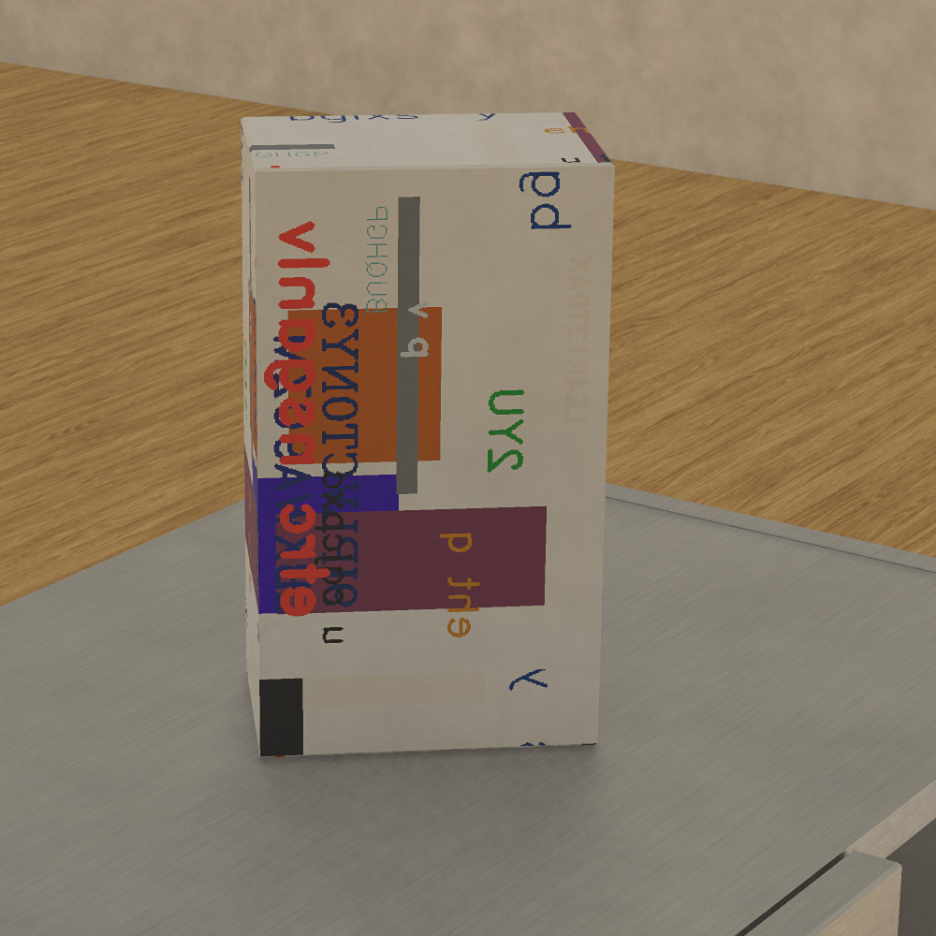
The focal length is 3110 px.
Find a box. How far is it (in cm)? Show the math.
Position in the image: (424, 430)
Edge pixels: (427, 114), (433, 751)
Size in pixels = √((433 − 427)² + (751 − 114)²) = 637 px
Real size ≈ 17.2 cm
Distance = focal length × real size ÷ size in pixels = 3110 × 17.2 ÷ 637 = 84.0 cm
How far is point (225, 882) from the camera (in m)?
0.770
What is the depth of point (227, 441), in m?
3.112
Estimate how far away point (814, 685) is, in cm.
89.3
